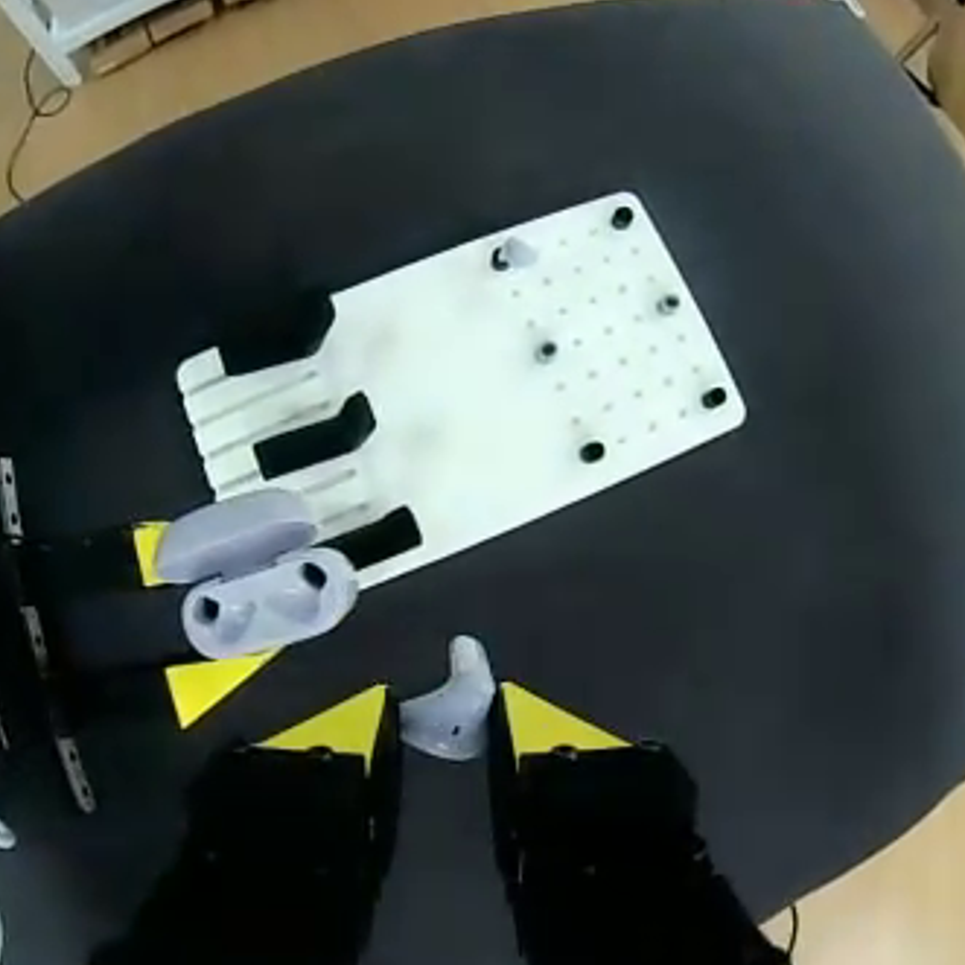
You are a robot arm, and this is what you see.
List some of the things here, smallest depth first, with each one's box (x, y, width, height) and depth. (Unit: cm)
1. white plastic board: [178, 192, 568, 394], 33.3 cm
2. cardboard box: [85, 23, 70, 56], 115.2 cm

